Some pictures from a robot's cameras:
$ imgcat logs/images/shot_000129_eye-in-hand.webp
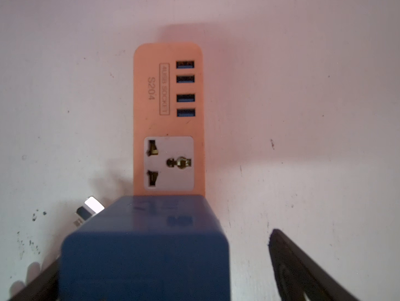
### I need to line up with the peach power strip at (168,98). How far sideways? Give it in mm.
11mm left.

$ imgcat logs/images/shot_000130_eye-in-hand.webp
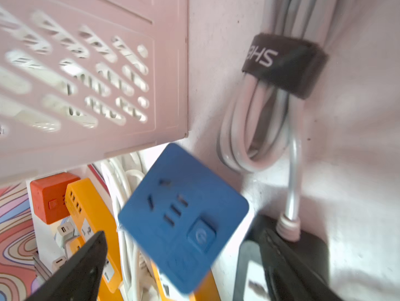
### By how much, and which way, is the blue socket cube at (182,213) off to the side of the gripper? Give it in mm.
2mm left.

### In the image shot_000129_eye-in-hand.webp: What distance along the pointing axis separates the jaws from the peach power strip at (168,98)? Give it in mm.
53mm.

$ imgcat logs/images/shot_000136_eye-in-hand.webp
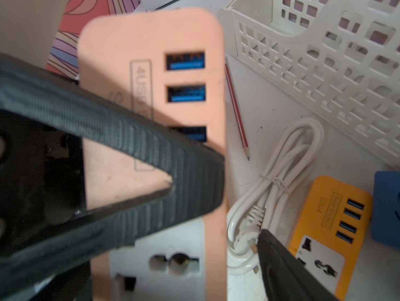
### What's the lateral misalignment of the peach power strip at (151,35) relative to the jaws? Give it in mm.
12mm left.

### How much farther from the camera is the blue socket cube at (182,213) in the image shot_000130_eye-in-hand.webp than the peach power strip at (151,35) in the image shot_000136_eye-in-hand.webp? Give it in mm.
59mm.

